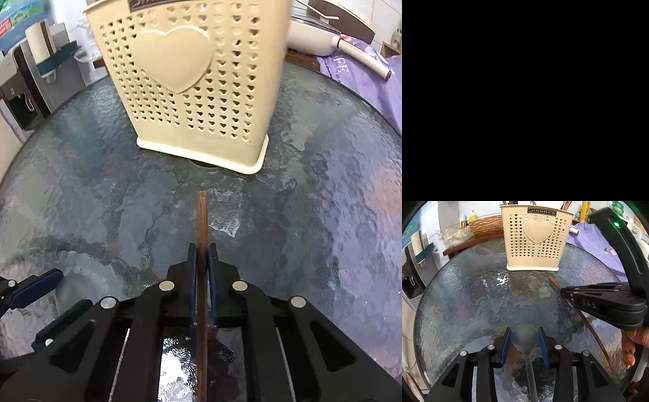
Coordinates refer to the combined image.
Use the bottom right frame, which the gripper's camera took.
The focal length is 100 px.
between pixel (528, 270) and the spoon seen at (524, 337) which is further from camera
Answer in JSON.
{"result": "pixel (528, 270)"}
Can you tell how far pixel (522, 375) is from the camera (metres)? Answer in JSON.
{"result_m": 0.097}
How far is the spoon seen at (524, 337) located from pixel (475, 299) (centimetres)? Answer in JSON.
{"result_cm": 11.8}
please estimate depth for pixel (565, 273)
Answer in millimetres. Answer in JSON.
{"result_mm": 223}
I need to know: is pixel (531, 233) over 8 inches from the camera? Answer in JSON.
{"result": false}
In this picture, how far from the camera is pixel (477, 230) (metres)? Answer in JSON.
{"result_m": 0.446}
